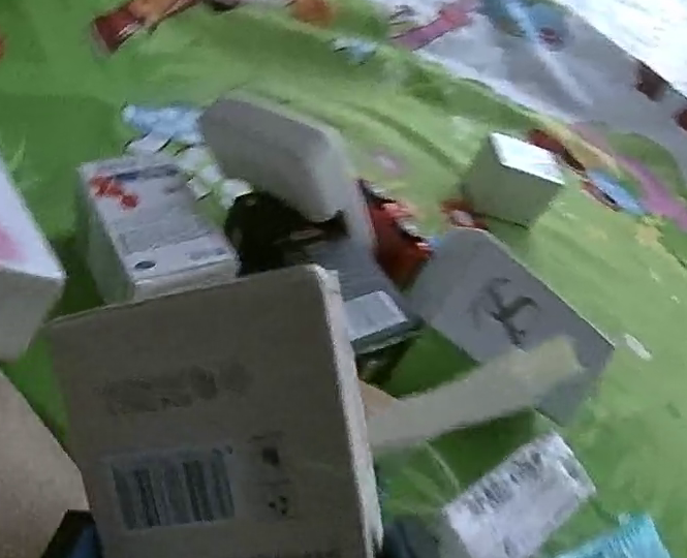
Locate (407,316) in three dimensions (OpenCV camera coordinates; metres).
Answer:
(0.024, 0.013, 0.234)

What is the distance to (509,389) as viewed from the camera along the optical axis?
159mm

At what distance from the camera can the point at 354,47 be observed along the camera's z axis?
44.1cm

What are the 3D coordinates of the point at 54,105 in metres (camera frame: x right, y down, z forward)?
(-0.144, -0.093, 0.295)

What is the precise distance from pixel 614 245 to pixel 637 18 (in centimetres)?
31.6

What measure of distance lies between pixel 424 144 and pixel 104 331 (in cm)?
33.4

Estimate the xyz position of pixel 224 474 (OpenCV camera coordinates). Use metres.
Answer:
(-0.020, 0.033, 0.102)

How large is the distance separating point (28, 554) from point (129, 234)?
0.12 meters

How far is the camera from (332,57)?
43.1cm

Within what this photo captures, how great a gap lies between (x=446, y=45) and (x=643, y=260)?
0.858 feet

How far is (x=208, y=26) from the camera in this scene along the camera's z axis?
1.296 ft

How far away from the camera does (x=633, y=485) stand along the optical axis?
27.2cm

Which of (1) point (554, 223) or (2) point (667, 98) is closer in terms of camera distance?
(1) point (554, 223)

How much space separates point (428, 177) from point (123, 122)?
0.18 meters

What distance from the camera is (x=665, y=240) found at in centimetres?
47.1

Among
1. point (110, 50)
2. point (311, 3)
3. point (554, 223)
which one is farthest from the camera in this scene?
point (311, 3)

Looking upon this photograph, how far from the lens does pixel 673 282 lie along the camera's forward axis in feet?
1.39

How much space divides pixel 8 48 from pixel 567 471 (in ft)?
1.11

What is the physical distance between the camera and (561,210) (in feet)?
1.39

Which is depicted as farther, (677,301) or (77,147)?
(677,301)

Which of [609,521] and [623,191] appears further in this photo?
[623,191]

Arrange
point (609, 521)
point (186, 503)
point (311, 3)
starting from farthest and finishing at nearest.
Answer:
point (311, 3)
point (609, 521)
point (186, 503)

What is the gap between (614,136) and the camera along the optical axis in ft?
1.82
